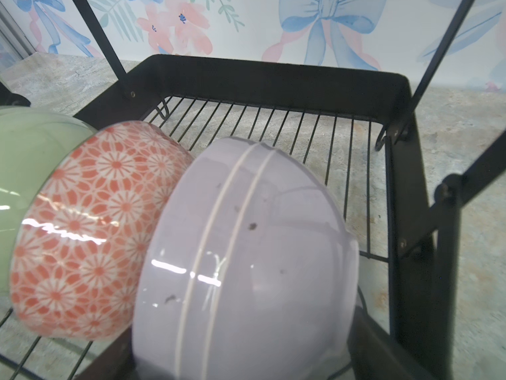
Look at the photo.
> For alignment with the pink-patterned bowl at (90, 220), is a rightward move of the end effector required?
no
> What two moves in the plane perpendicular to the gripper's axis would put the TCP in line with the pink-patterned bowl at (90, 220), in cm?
6.0 to the left and 4.1 up
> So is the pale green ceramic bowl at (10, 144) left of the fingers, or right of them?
left
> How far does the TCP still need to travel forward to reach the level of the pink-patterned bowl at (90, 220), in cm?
0.9
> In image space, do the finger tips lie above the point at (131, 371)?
yes
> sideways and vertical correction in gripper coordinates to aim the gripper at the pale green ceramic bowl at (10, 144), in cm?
12.1 to the left and 5.7 up
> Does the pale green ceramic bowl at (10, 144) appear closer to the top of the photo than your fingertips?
yes
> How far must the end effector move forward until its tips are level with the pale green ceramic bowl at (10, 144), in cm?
5.0
